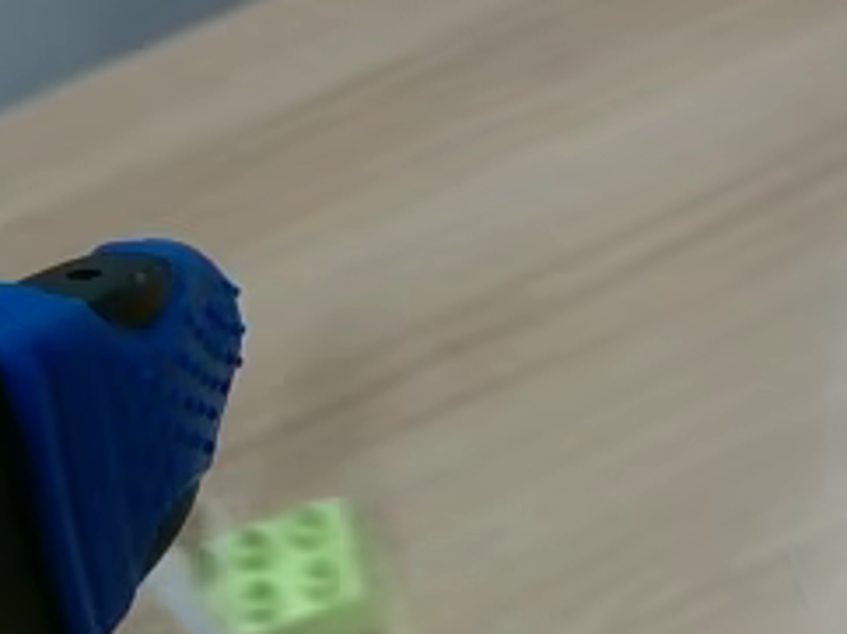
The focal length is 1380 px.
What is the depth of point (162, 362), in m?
0.109
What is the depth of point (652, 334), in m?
0.393
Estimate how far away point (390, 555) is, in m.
0.367
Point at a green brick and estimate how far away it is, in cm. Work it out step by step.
Location: (288, 576)
Edges: (219, 612), (366, 565)
Span in the image = sqrt((366 - 219)^2 + (612 - 565)^2) = 154 px
Actual span: about 3.8 cm
Depth = focal length * actual span / span in the image = 1380 * 3.8 / 154 = 34.1 cm
